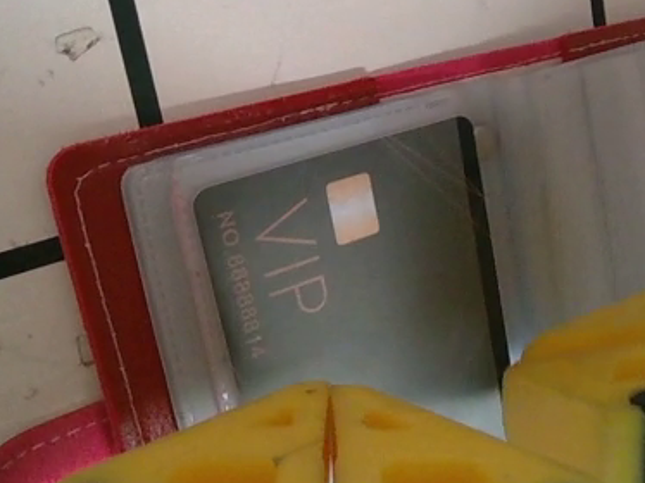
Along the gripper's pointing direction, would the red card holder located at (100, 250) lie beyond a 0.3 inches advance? yes
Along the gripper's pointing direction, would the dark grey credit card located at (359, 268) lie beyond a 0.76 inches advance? yes
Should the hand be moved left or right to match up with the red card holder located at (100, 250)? left
